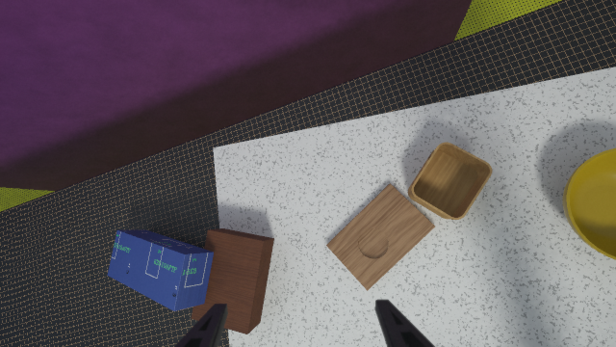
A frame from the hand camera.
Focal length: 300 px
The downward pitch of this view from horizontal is 75°.
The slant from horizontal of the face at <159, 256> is 18°.
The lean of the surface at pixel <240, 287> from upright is 90°.
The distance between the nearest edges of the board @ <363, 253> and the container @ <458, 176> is 0.5 cm.
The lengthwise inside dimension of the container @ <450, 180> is 7.6 cm.
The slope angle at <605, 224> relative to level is 2°.
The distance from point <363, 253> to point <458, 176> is 16.6 cm.
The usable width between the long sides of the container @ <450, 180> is 6.4 cm.
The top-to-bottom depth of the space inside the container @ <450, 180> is 4.4 cm.
